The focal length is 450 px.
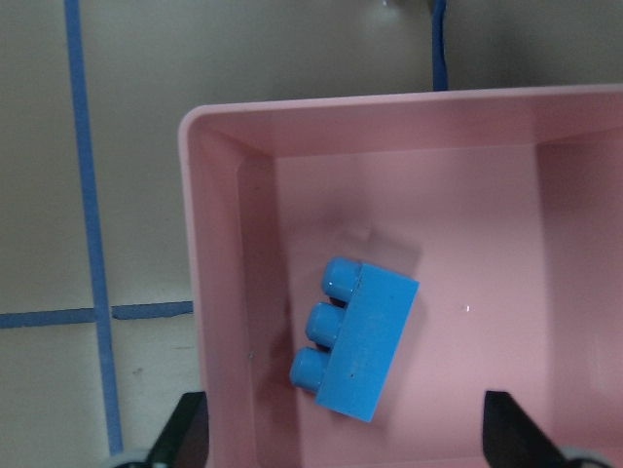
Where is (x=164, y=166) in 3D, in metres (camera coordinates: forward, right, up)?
(0.315, -0.104, 0.049)

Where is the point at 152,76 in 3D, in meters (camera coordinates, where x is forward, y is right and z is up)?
(0.313, -0.112, 0.110)

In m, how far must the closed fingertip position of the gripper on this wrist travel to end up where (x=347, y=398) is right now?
0.132

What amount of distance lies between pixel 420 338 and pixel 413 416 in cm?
5.6

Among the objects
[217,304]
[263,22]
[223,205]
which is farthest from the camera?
[263,22]

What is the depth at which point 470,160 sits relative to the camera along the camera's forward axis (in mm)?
315

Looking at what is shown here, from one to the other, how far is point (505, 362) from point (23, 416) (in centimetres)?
34.6

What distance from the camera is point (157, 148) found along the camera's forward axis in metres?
0.315

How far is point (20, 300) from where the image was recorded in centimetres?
31.7

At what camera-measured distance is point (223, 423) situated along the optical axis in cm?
23.7

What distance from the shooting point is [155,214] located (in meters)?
0.316

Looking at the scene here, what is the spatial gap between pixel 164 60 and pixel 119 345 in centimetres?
20.2

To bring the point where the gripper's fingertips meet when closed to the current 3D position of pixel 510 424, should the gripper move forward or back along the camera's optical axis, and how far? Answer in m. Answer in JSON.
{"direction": "back", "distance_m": 0.035}

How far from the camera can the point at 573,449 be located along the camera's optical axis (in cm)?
32.0

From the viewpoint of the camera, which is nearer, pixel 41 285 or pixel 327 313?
pixel 327 313

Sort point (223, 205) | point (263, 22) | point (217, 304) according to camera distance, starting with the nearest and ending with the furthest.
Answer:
point (217, 304) < point (223, 205) < point (263, 22)

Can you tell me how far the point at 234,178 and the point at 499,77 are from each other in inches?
7.77

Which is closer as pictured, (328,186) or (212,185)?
(212,185)

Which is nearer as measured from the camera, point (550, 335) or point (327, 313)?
point (327, 313)

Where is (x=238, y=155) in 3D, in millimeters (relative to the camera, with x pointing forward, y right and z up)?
(299, -50, 53)

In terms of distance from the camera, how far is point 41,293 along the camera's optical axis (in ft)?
1.041

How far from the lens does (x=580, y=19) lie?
313 millimetres

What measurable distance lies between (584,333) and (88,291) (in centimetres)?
35.3

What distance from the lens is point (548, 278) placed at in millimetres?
319

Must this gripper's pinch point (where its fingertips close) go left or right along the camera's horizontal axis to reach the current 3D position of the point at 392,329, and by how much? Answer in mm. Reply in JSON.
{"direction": "right", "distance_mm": 37}

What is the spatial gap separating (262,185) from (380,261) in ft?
0.322

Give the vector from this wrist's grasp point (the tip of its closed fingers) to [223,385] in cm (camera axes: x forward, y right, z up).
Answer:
(8.4, -6.1, -2.3)
